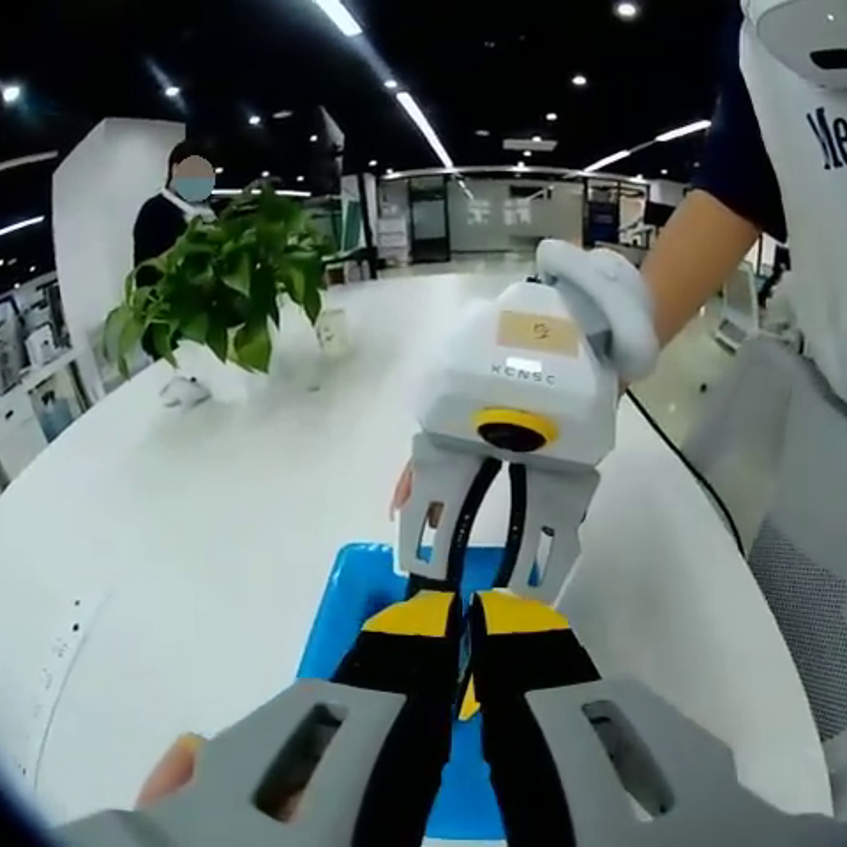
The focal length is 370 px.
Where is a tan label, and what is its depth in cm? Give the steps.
Pixel: (528, 330)
Opposite edges: (498, 326), (578, 339)
Size in the image = √((578 − 498)² + (339 − 326)²) = 81 px
Actual size ≈ 2.6 cm
Depth = focal length × actual size / size in the image = 370 × 2.6 / 81 = 11.9 cm
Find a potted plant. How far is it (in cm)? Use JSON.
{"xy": [217, 292], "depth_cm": 39.5}
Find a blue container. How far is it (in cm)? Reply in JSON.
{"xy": [362, 583], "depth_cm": 22.5}
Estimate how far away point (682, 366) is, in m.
2.505
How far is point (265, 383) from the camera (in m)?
0.596
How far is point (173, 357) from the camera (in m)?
0.471
